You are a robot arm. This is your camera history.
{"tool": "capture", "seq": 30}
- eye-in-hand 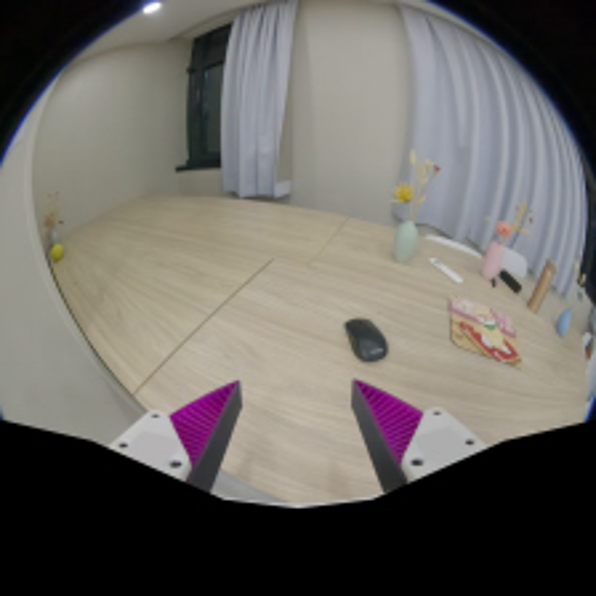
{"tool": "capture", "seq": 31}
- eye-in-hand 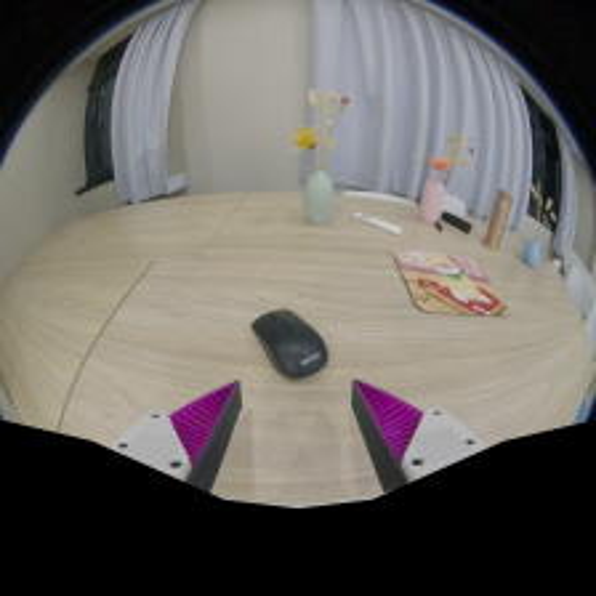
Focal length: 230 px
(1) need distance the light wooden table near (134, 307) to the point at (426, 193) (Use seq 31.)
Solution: Somewhere around 78.5 cm.
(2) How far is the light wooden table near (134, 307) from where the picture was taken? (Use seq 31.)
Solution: Close to 31.6 cm.
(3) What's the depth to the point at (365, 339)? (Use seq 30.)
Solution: Approximately 39.0 cm.
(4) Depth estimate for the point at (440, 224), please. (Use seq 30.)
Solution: The camera is 112.9 cm from the point at (440, 224).
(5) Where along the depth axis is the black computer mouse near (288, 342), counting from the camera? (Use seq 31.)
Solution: Maybe 24.4 cm.
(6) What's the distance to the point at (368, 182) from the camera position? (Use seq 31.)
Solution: Approximately 104.8 cm.
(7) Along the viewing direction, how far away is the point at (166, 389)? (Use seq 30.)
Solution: That's 31.7 cm.
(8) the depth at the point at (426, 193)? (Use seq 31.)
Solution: I'd estimate 57.5 cm.
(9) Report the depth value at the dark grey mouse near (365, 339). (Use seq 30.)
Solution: Looks like 39.0 cm.
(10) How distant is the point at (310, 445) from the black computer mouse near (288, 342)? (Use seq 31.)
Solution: Around 11.1 cm, point to point.
